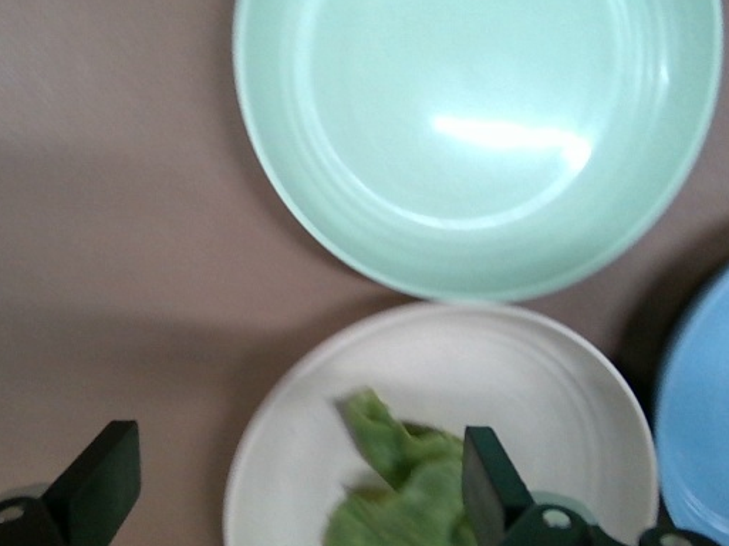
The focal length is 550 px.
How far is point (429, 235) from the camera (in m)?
0.238
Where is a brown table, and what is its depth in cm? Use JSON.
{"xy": [36, 111], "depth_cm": 22.8}
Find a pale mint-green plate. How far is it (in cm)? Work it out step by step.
Location: (475, 87)
Opposite edges: (239, 98), (716, 98)
Size in pixels = 716 - 239 = 477 px
Actual size ≈ 20.0 cm
Depth = focal length · actual size / size in pixels = 550 · 20.0 / 477 = 23.1 cm
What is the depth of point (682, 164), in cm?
23.1
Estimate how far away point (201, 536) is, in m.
0.261
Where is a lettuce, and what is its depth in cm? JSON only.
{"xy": [404, 506], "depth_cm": 25.0}
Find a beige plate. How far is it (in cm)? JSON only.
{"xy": [304, 451], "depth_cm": 25.2}
